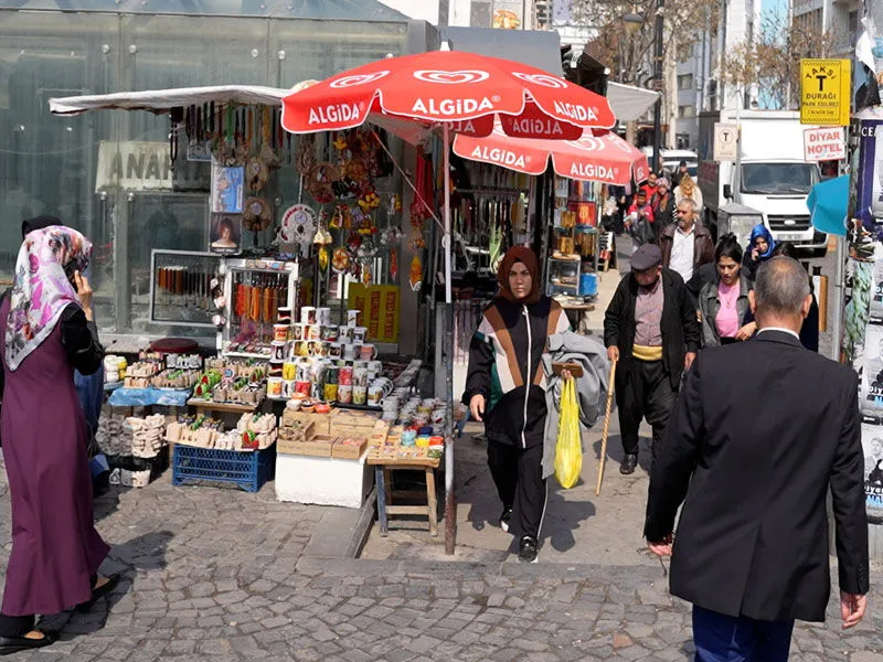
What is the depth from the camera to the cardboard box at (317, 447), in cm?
820.3
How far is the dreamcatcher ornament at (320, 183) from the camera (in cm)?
1018.8
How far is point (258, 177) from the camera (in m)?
10.359
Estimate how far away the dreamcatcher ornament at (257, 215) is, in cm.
1051.6
